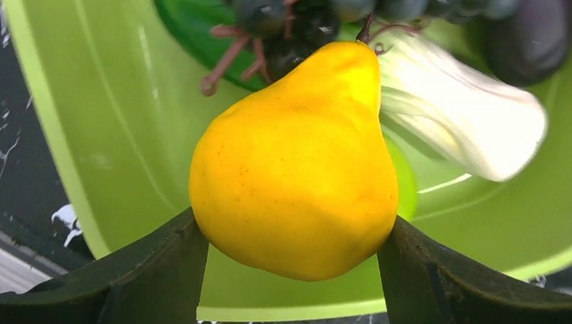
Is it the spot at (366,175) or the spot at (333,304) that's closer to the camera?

the spot at (366,175)

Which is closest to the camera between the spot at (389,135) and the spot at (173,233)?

the spot at (173,233)

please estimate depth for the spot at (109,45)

0.214 meters

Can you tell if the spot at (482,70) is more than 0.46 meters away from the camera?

no

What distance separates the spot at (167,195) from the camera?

0.247 meters

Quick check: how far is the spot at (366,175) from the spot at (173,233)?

0.060 meters

